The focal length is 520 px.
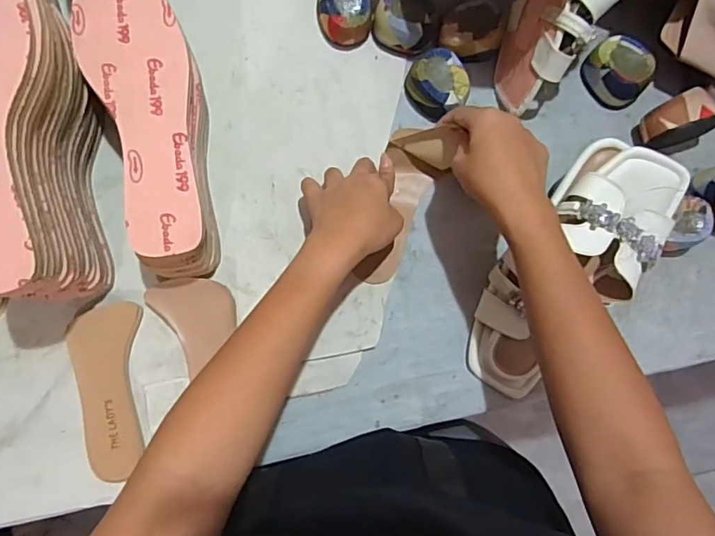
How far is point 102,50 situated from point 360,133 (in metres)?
0.23

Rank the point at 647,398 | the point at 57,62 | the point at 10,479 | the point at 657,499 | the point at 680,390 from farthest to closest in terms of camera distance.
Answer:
the point at 680,390
the point at 10,479
the point at 57,62
the point at 647,398
the point at 657,499

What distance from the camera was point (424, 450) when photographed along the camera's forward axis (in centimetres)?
39.8

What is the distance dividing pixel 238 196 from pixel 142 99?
123 millimetres

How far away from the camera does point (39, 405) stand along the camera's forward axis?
1.579 ft

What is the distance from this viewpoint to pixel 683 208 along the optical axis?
48.1 cm

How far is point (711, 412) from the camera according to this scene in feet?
4.03

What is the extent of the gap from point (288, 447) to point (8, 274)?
270mm

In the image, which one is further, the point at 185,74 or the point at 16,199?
the point at 185,74

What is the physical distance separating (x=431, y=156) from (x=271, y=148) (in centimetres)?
15.6

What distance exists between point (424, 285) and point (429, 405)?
0.11 metres

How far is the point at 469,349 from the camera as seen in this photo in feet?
1.62

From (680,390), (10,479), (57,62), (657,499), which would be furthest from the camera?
(680,390)

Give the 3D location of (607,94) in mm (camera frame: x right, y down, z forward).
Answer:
(241, -168, 508)

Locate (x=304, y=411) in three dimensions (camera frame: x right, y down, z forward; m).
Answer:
(-0.050, 0.134, 0.487)

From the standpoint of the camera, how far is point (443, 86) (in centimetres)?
48.8

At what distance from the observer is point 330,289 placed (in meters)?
0.37

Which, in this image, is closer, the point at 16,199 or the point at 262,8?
the point at 16,199

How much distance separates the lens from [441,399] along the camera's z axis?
49.1 cm

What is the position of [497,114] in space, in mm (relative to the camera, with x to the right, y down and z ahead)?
(105, -116, 396)

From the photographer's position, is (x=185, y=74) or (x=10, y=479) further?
(x=10, y=479)

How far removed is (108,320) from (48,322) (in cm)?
5.8

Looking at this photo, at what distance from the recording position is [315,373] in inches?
19.33
